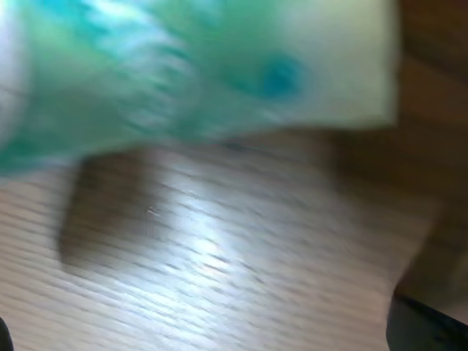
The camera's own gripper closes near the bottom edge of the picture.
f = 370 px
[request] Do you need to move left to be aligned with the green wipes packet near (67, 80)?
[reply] yes
